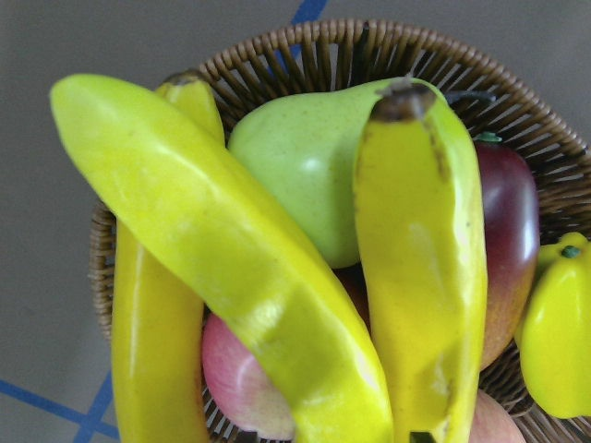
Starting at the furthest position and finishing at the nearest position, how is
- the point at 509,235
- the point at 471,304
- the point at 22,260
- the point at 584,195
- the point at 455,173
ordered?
1. the point at 22,260
2. the point at 584,195
3. the point at 509,235
4. the point at 471,304
5. the point at 455,173

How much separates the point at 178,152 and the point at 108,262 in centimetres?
10.7

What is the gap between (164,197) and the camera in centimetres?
11.6

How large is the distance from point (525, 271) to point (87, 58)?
0.220 meters

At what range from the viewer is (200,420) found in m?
0.186

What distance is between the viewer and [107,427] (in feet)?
0.942

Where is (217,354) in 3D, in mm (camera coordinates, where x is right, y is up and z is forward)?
(-32, -55, 173)

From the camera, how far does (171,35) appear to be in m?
0.200

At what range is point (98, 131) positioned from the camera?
0.114 meters

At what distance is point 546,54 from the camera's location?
0.203 meters

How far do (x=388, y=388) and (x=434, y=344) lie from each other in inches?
1.12

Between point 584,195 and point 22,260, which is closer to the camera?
point 584,195

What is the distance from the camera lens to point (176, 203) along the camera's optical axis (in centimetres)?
11.6

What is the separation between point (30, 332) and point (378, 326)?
22.4 cm

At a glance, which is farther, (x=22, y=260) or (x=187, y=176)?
(x=22, y=260)

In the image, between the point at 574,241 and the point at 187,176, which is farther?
the point at 574,241

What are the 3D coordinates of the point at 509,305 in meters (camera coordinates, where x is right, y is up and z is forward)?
(0.089, -0.035, 0.177)

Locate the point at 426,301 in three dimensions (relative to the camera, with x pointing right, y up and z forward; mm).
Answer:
(41, -26, 134)

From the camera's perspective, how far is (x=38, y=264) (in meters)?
0.244

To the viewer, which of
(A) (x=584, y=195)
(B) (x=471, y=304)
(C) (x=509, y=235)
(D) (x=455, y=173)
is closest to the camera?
(D) (x=455, y=173)

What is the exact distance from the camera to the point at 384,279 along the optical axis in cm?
13.5

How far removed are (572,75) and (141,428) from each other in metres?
0.252

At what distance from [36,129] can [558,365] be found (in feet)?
0.904
